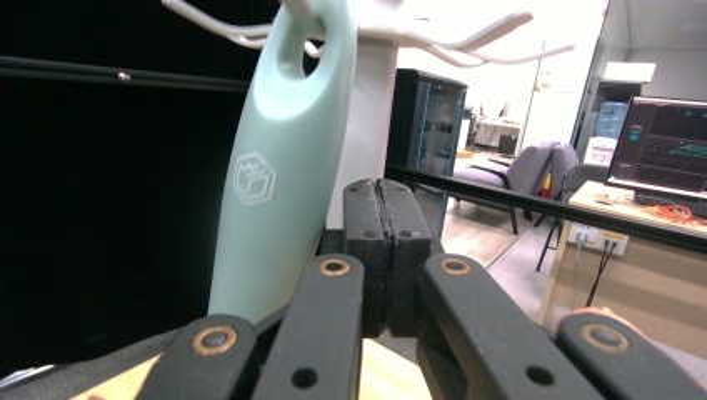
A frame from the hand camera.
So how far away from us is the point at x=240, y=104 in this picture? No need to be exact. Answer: 122 centimeters
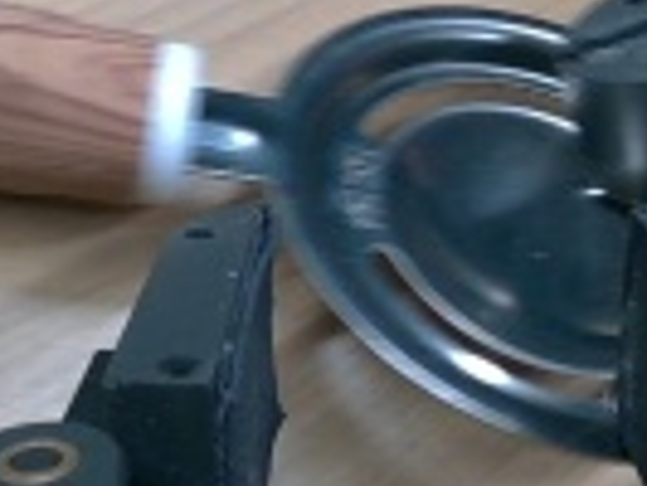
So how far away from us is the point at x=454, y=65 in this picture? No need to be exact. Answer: 13 centimeters
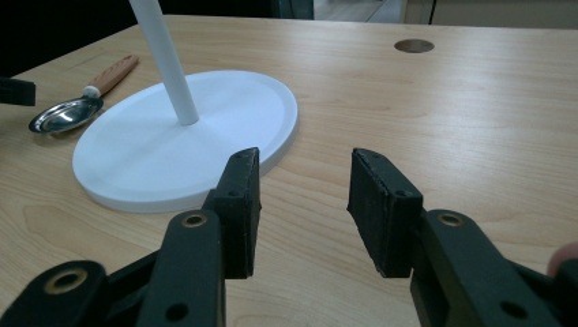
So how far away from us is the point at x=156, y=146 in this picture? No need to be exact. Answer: 26 centimeters
